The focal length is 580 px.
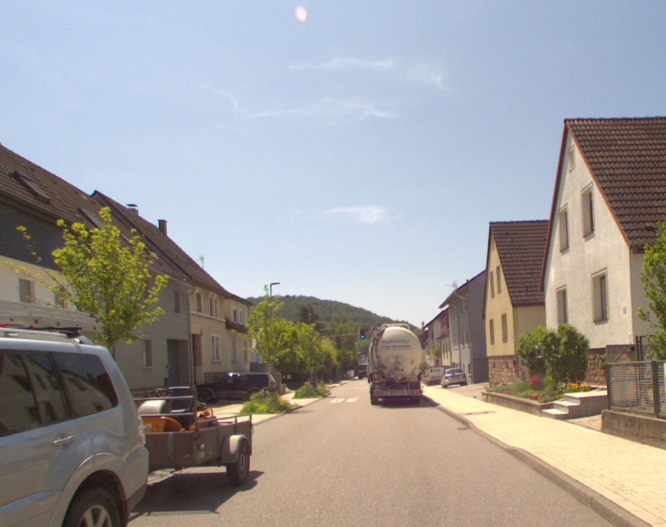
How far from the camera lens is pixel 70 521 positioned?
3.97 m

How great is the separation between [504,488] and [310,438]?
7.53m

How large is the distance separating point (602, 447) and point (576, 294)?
1129 cm

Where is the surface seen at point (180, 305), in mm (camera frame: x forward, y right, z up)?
(33999, -8184, -2478)

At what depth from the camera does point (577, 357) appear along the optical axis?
52.9 ft

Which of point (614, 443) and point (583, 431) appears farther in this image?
point (583, 431)

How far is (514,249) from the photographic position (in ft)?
102

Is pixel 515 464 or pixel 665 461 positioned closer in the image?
pixel 665 461

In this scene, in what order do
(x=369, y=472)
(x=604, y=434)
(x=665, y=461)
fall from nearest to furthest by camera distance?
(x=665, y=461), (x=369, y=472), (x=604, y=434)

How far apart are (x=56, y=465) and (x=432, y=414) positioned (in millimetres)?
17441

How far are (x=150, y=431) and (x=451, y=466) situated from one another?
4.97 metres

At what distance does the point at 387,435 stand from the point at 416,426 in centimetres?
217

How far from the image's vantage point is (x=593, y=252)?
17245 mm

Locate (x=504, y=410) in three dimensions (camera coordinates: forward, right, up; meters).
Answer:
(17.83, 5.65, -4.65)

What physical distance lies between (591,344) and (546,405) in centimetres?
399

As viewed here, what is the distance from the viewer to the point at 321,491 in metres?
7.09

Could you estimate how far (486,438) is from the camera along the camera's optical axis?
11.9 meters

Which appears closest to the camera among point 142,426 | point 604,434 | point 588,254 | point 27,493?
point 27,493

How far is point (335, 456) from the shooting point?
1029cm

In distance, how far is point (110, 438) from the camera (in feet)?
15.3

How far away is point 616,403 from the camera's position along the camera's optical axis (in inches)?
392

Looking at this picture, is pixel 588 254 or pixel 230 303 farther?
pixel 230 303

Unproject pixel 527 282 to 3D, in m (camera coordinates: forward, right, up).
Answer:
(29.06, 10.17, -0.89)
